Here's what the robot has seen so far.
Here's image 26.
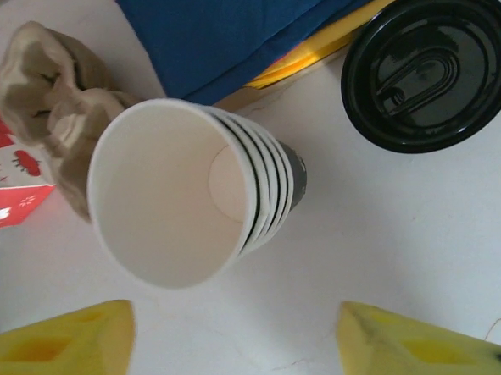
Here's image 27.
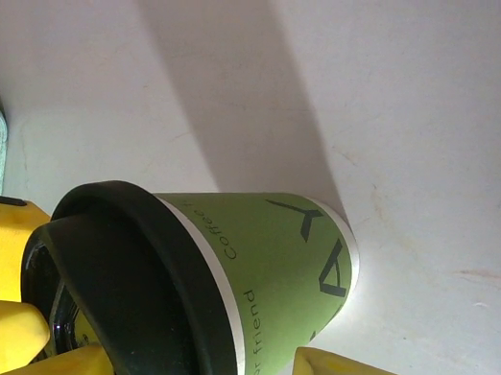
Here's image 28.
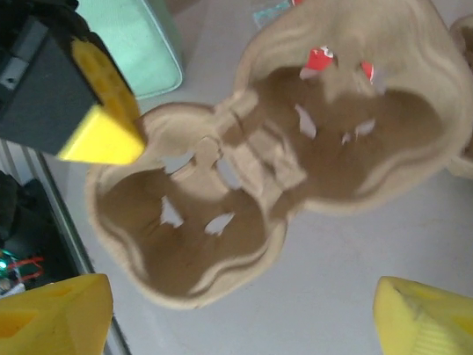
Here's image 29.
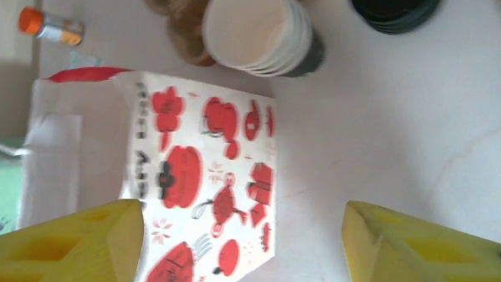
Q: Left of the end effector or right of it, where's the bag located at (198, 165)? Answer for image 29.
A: Left.
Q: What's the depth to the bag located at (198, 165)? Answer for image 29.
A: 0.306 meters.
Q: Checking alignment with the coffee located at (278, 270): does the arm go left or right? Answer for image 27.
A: Right.
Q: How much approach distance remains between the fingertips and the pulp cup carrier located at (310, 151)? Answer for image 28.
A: 0.114 meters.
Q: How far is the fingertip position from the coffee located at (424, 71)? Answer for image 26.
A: 0.193 meters.
